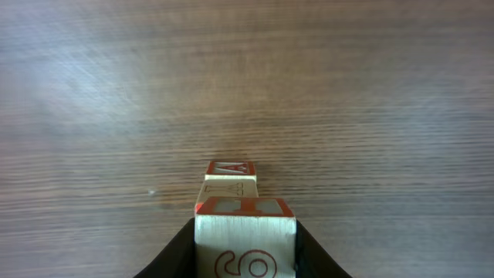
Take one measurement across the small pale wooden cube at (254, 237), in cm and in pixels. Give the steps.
Real size: about 3.1 cm
Edge pixels: (194, 237), (295, 237)
Size in the image = 295 - 194 = 101 px
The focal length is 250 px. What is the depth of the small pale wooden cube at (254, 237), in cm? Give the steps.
Depth = focal length * real size / size in the image = 250 * 3.1 / 101 = 7.7 cm
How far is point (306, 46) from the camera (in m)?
0.161
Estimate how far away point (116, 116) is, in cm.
16.5
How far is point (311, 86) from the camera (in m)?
0.165
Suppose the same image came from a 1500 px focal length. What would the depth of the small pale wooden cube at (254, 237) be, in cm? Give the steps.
Depth = focal length * real size / size in the image = 1500 * 3.1 / 101 = 46.0 cm
